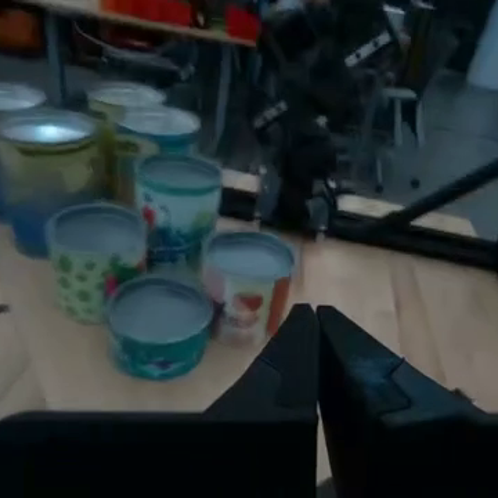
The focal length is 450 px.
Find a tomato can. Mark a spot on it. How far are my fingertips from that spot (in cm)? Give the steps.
Where the fingertips would meet: pixel (322, 332), depth: about 11.0 cm
Tomato can: pixel (248, 256), depth: about 30.8 cm
Forward = object depth - fingertip depth = 30.8 - 11.0 = 19.8 cm
Right of the fingertips: about -3.3 cm
Down from the fingertips: about -1.7 cm
Total distance = sqrt(forward^2 + right^2 + down^2) = sqrt(19.8^2 + (-3.3)^2 + (-1.7)^2) = 20.1 cm
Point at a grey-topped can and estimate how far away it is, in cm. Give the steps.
Position in the image: (94, 230)
Edges: (53, 269), (144, 255)
Apparent size = sqrt((144 - 53)^2 + (269 - 255)^2) = 92 px
True size: about 5.6 cm
Depth = focal length * true size / apparent size = 450 * 5.6 / 92 = 27.4 cm
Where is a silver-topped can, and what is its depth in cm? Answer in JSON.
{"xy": [49, 147], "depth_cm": 29.5}
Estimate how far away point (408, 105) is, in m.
3.225
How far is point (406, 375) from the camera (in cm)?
7.0
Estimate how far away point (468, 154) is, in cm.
393.4
